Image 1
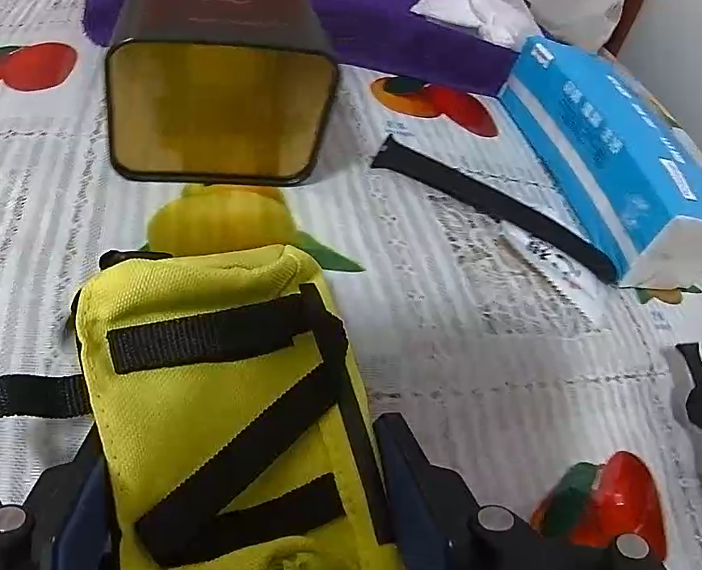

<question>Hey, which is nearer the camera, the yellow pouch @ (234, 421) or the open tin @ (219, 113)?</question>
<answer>The yellow pouch</answer>
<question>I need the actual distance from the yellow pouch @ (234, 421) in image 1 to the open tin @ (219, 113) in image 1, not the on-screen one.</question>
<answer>10.9cm</answer>
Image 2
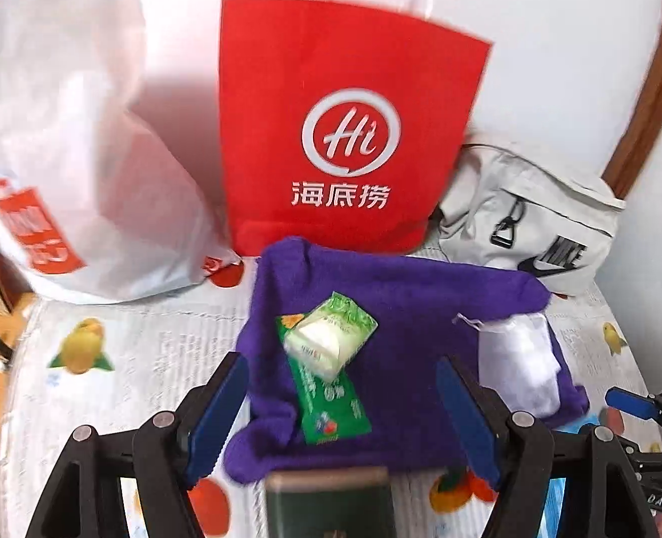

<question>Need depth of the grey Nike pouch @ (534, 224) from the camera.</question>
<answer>31.2cm</answer>
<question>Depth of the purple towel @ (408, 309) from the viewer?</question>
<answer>32.4cm</answer>
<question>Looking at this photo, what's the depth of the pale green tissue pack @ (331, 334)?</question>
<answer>24.8cm</answer>
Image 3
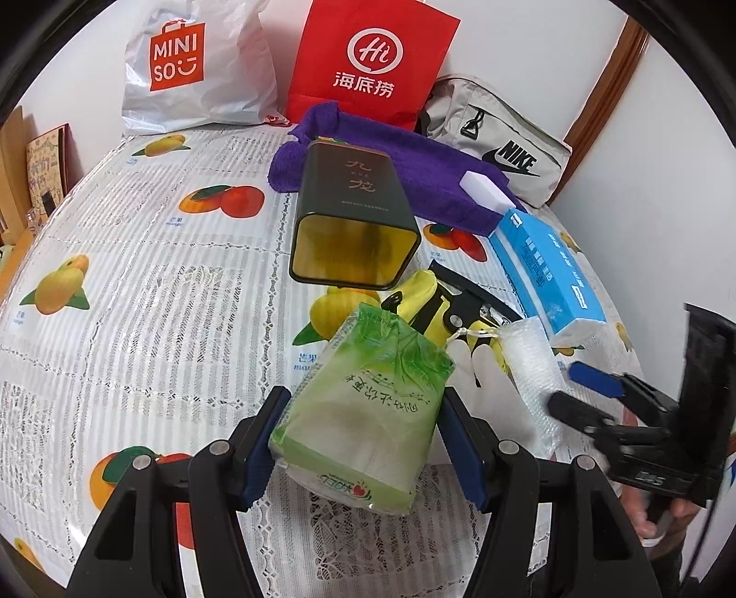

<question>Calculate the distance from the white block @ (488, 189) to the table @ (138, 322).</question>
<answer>42.6cm</answer>
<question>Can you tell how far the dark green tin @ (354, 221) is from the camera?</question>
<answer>15.9cm</answer>
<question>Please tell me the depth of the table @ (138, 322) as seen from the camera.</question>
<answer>14.0cm</answer>
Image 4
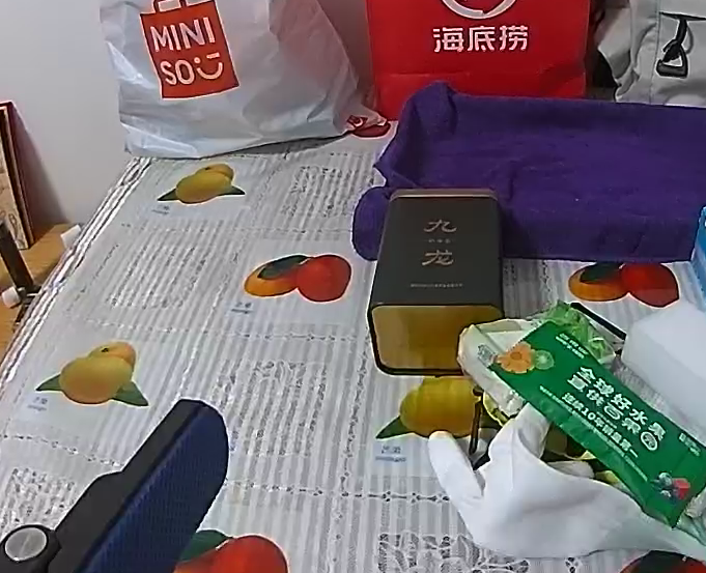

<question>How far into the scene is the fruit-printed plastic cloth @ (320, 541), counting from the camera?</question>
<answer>32.4cm</answer>
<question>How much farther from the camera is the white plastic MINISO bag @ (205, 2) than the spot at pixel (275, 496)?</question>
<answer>16.3cm</answer>
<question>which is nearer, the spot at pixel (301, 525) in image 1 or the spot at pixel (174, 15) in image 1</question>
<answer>The spot at pixel (301, 525) in image 1</answer>
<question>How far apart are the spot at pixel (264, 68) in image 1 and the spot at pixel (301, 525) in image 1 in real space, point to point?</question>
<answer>13.6cm</answer>
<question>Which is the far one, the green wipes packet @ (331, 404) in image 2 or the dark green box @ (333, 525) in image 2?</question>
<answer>The green wipes packet</answer>
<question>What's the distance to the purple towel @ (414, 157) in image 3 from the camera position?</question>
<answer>39.8cm</answer>
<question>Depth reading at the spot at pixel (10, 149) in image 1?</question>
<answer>16.6cm</answer>
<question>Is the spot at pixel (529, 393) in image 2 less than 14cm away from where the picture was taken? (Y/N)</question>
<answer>N</answer>
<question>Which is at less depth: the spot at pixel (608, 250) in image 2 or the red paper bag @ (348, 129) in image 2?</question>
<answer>The red paper bag @ (348, 129) in image 2</answer>
